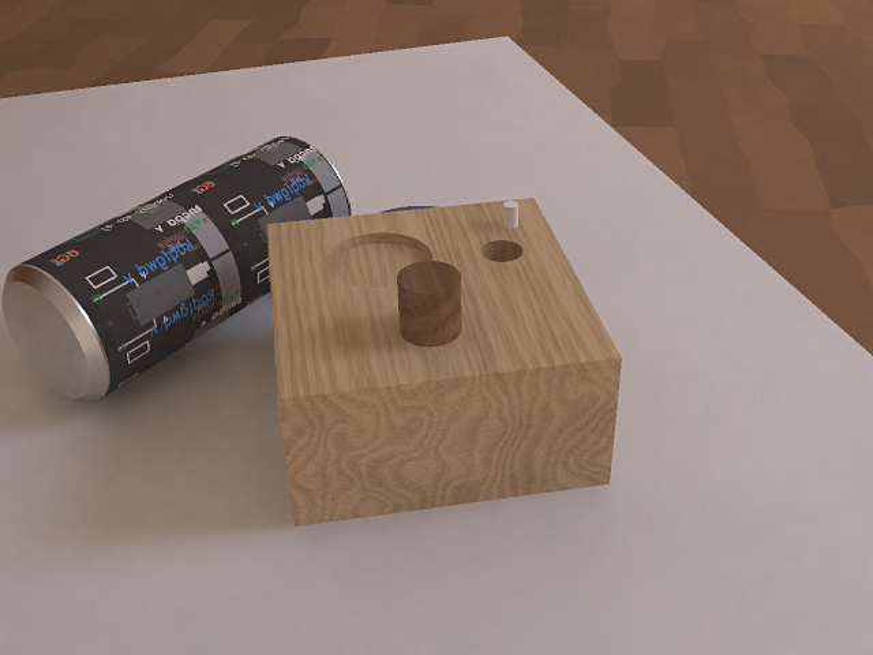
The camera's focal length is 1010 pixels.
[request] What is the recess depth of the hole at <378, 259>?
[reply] approximately 0.4 centimetres
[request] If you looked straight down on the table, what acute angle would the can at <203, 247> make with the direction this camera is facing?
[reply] approximately 37 degrees
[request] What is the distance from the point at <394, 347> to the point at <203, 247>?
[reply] approximately 10.2 centimetres
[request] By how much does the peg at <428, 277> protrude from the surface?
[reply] approximately 1.8 centimetres
